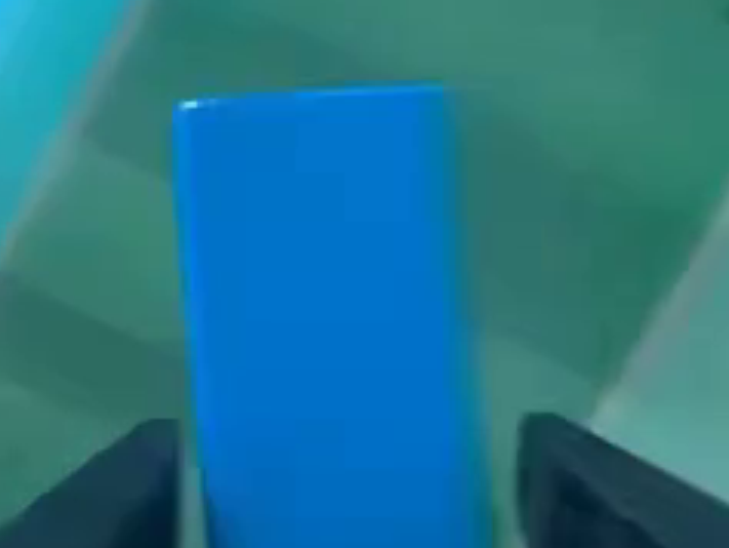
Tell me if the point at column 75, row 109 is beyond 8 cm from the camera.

Yes.

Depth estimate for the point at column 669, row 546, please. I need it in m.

0.076 m.

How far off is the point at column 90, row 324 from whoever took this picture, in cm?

17.6 cm.

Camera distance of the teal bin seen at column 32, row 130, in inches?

6.6 in.

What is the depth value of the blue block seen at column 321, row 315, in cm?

9.8 cm.

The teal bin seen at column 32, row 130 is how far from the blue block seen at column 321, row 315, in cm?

9.2 cm.

